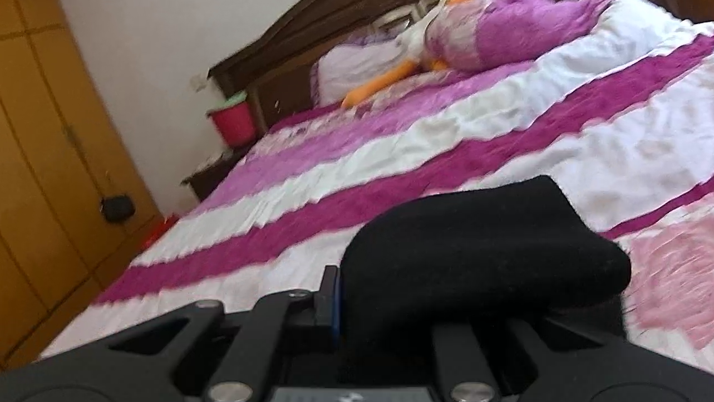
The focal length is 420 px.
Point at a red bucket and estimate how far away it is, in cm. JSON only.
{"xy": [233, 118], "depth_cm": 214.6}
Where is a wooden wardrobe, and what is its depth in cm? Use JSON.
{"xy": [13, 151], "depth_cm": 171.0}
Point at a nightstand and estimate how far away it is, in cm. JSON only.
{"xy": [205, 179], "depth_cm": 210.2}
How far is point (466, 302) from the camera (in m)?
0.08
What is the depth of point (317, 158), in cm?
113.1
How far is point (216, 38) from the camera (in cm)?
222.5
